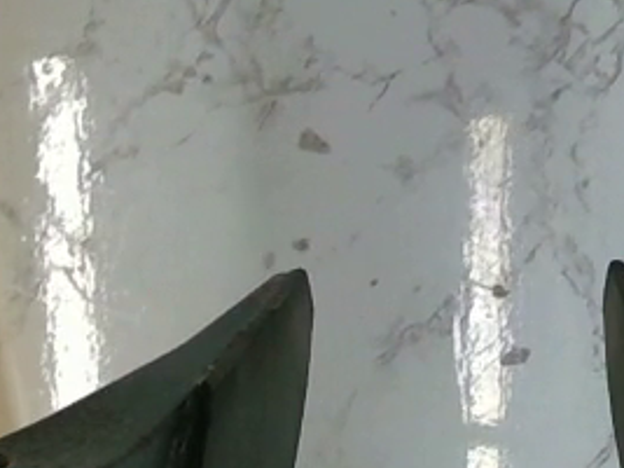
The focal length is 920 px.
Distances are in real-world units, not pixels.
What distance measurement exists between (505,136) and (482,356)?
0.254 feet

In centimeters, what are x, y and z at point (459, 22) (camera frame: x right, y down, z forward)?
(4.8, -6.9, 29.4)

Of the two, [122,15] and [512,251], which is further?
[512,251]

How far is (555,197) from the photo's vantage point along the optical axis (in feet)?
1.01

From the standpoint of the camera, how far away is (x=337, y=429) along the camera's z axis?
12.52 inches

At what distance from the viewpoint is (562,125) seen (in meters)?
0.30

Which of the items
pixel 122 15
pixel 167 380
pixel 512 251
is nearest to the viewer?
pixel 167 380

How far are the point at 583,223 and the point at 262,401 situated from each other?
220 mm

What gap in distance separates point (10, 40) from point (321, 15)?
9.1 centimetres

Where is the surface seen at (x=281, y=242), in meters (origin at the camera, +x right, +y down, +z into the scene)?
(-0.009, 0.002, 0.303)

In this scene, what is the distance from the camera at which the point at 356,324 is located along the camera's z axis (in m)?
0.31

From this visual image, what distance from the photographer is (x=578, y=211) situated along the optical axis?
311 mm

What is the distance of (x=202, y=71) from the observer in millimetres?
289

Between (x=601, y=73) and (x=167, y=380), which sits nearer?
(x=167, y=380)

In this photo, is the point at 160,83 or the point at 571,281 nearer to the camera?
the point at 160,83

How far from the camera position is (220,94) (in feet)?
0.95

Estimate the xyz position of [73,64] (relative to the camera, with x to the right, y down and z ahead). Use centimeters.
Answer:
(-7.0, -5.1, 28.5)

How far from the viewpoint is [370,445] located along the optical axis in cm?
32.1

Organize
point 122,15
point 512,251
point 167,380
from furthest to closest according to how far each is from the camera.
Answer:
point 512,251
point 122,15
point 167,380

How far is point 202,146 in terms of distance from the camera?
29.4 centimetres

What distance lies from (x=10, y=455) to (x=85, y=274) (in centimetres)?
21.8

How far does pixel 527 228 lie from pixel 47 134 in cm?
15.6

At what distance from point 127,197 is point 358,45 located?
0.09 m
